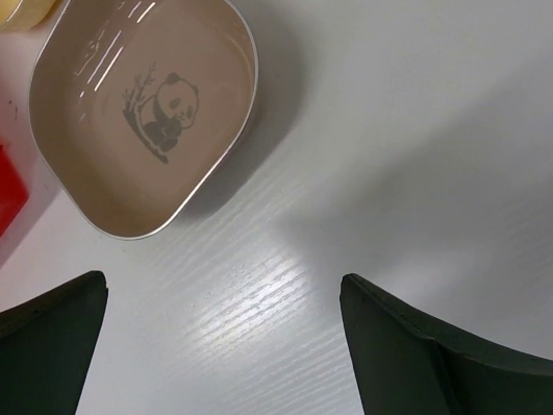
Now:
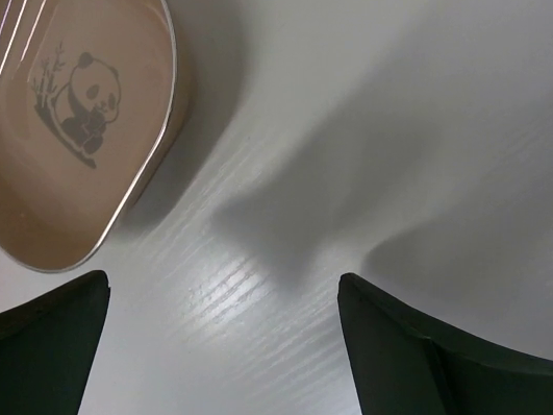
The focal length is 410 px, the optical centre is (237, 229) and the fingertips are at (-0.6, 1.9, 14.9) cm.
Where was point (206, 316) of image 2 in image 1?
[244, 297]
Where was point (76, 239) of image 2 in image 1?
[147, 217]
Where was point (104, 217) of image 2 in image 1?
[173, 203]
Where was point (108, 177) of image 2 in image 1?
[179, 172]
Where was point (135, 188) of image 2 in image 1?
[203, 183]
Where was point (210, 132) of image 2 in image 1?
[268, 143]
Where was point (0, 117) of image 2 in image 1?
[94, 115]
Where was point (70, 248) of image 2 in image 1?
[141, 223]
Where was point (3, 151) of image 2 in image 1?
[91, 142]
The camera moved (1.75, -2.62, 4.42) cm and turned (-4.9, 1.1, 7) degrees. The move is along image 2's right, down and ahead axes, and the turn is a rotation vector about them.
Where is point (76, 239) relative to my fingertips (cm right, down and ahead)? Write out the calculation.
In image 1: (147, 217)
Lens distortion: small
Without the rotation = (147, 217) rotated by (4.9, -1.1, -7) degrees = (135, 193)
Parallax in x = 135 - 76 = 59 px
Pixels from centre = 135 - 237 = -102 px
Depth = (focal length * move right - pixels from centre * move ahead) / parallax = (410 * 1.75 - (-102) * 4.42) / 59 = (717.5 - (-450.84)) / 59 = 1168.34 / 59 = 19.8 cm
Right of the camera = (x - centre x) * depth / focal length = (76 - 237) * 19.8 / 410 = -7.8 cm
Down from the camera = (y - centre y) * depth / focal length = (239 - 229) * 19.8 / 410 = 0.5 cm
From the fingertips = (right, down, depth) - fingertips = (-7.8, 0.5, 19.8) - (-0.6, 1.9, 14.9) = (-7.2, -1.4, 4.9) cm
Between the fingers? no
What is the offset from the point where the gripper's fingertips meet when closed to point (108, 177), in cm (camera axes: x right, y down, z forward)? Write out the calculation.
In image 1: (179, 172)
Lens distortion: small
Without the rotation = (179, 172) rotated by (4.9, -1.1, -7) degrees = (161, 144)
Parallax in x = 161 - 108 = 53 px
Pixels from centre = 161 - 237 = -76 px
Depth = (focal length * move right - pixels from centre * move ahead) / parallax = (410 * 1.75 - (-76) * 4.42) / 53 = (717.5 - (-335.92)) / 53 = 1053.42 / 53 = 19.9 cm
Right of the camera = (x - centre x) * depth / focal length = (108 - 237) * 19.9 / 410 = -6.3 cm
Down from the camera = (y - centre y) * depth / focal length = (177 - 229) * 19.9 / 410 = -2.5 cm
From the fingertips = (right, down, depth) - fingertips = (-6.3, -2.5, 19.9) - (-0.6, 1.9, 14.9) = (-5.7, -4.4, 5.0) cm
Between the fingers? no
